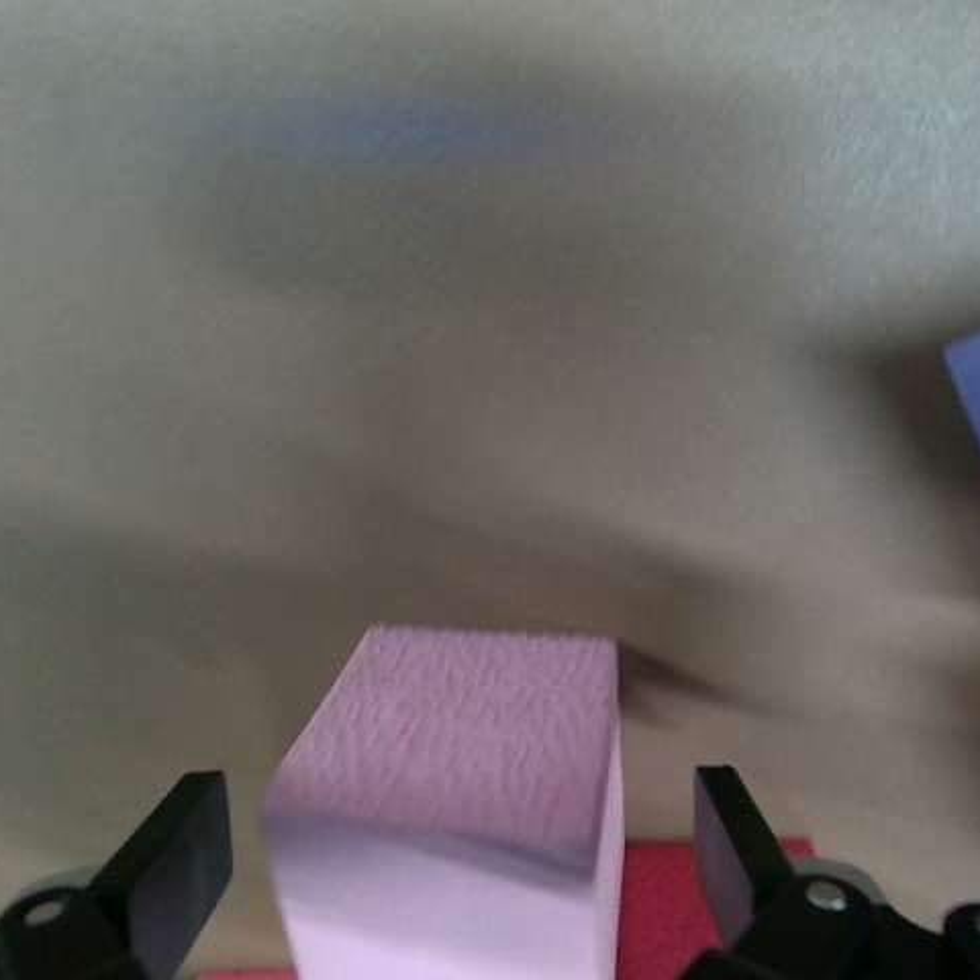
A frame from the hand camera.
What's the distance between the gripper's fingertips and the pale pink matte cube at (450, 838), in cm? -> 3.9
